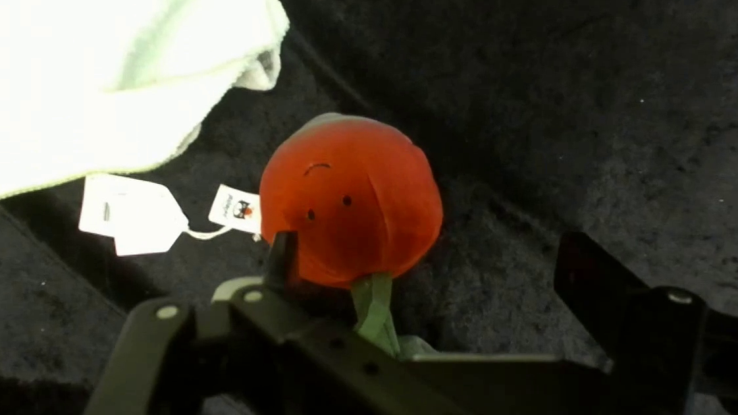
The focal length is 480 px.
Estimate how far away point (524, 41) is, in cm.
23.7
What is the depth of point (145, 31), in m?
0.148
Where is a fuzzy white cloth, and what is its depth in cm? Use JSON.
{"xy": [59, 68], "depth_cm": 17.8}
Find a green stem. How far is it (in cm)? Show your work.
Pixel: (374, 310)
Edges: (357, 318), (391, 314)
Size in pixels = √((391 - 357)² + (318 - 314)²) = 34 px
Actual size ≈ 1.4 cm
Depth = focal length · actual size / size in pixels = 480 · 1.4 / 34 = 19.8 cm
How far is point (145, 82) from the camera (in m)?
0.159
